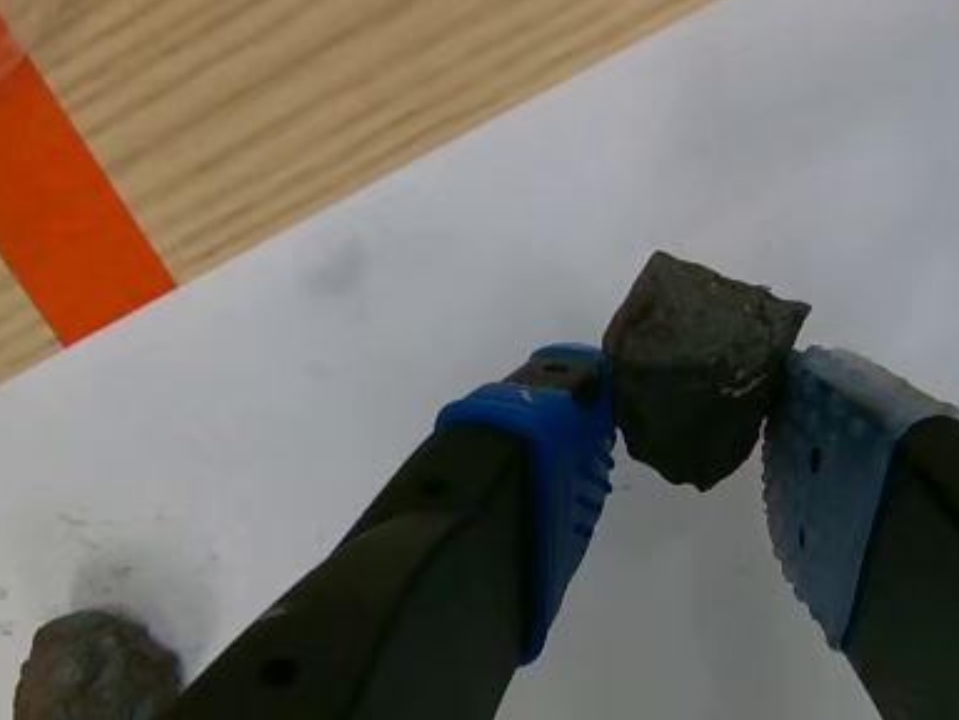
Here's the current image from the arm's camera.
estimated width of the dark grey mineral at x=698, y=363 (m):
0.025
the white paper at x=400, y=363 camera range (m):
0.143
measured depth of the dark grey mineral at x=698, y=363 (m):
0.131
